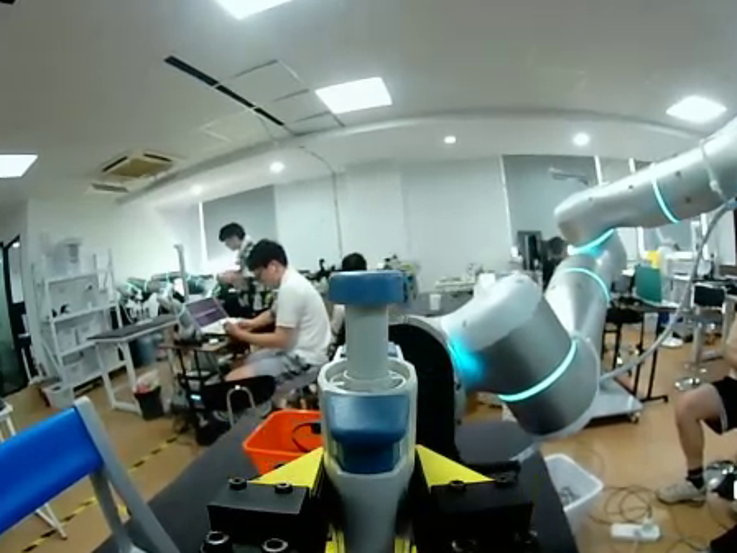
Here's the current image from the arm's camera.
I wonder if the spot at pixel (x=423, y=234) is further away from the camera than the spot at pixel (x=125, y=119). Yes.
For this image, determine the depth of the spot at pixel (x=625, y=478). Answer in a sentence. The camera depth at the spot at pixel (x=625, y=478) is 1.17 metres.
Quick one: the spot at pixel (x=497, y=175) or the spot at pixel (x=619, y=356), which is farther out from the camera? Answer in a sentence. Ranking the spot at pixel (x=619, y=356) and the spot at pixel (x=497, y=175) by depth, the farther comes out as the spot at pixel (x=497, y=175).
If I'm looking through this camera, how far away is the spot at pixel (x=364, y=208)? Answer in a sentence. The camera's distance to the spot at pixel (x=364, y=208) comes out to 5.36 metres.
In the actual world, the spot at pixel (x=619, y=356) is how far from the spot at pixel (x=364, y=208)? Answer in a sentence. The spot at pixel (x=619, y=356) and the spot at pixel (x=364, y=208) are 4.06 metres apart.
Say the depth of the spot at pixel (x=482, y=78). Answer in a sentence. From where the picture was taken, the spot at pixel (x=482, y=78) is about 2.65 metres away.
